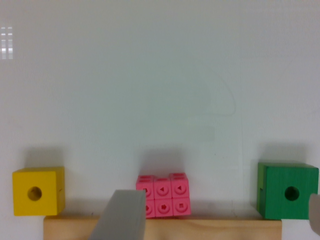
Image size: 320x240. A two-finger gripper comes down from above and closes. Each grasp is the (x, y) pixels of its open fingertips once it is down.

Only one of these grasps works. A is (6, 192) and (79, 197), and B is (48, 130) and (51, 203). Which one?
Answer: A

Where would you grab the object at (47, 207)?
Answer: [[21, 220], [68, 161]]

